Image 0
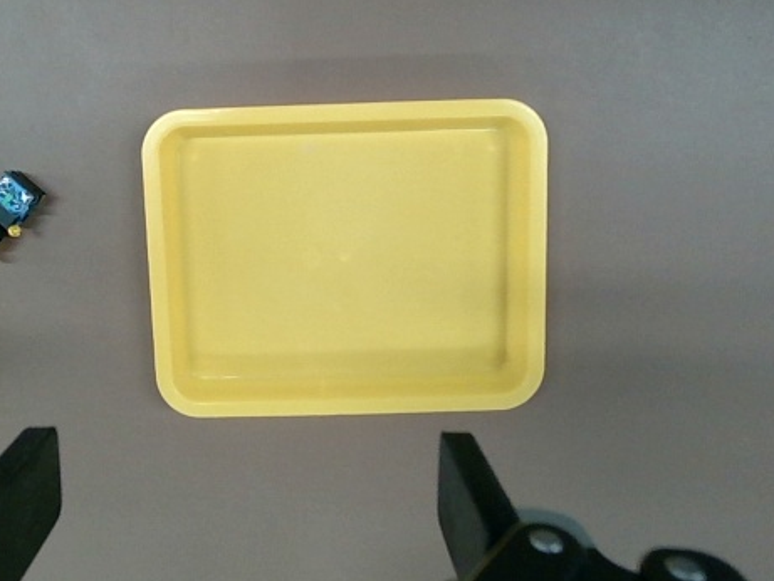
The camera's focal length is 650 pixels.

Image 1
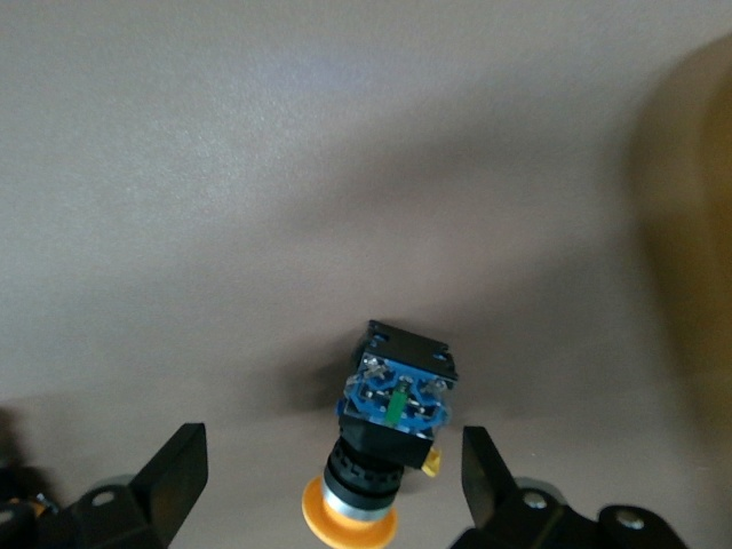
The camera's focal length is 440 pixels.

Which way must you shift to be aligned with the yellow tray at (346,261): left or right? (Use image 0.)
Right.

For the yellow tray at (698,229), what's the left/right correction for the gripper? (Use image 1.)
Right by 12.4 centimetres.

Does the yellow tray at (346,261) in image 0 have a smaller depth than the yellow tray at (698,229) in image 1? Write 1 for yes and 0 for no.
0

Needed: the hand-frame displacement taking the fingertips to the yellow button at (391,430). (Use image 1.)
Right by 1.8 centimetres; up by 0.9 centimetres; back by 1.3 centimetres.

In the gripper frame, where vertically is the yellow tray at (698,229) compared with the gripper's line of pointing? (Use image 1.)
Up by 7.7 centimetres.

